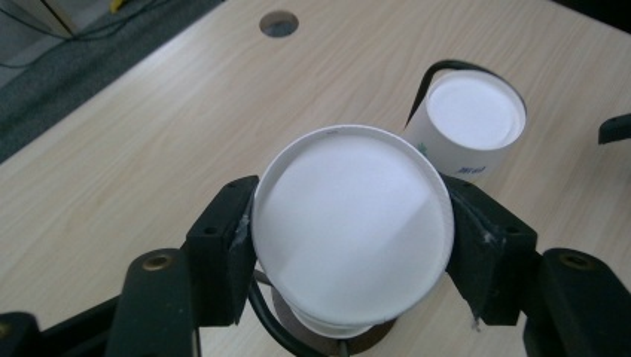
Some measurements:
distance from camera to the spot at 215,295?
0.072 m.

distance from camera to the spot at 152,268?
0.066 m.

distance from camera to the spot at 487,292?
0.073 m.

